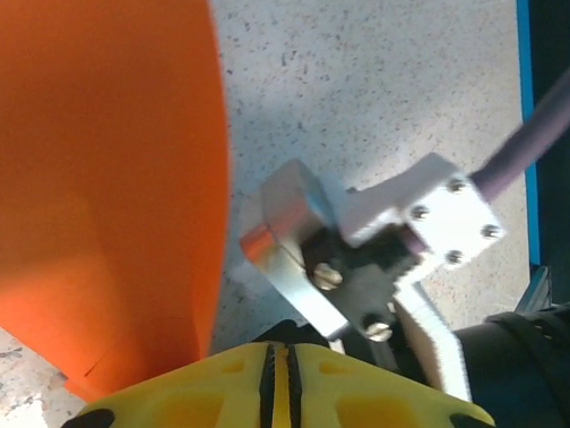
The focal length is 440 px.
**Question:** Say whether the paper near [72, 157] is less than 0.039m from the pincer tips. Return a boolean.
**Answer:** False

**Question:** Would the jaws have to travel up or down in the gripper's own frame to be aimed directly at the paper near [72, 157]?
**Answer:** Up

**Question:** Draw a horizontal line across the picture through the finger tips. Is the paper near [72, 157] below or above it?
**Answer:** Above

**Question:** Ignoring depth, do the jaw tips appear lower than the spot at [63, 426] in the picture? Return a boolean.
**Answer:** False

